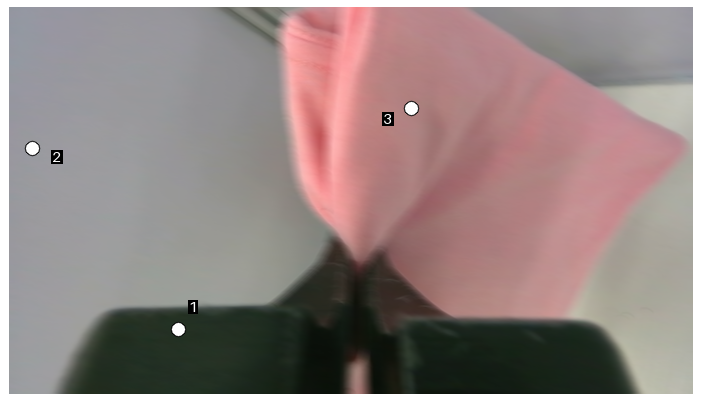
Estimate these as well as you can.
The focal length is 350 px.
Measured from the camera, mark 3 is 117 mm away.
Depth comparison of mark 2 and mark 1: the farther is mark 2.
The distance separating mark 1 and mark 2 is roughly 408 mm.
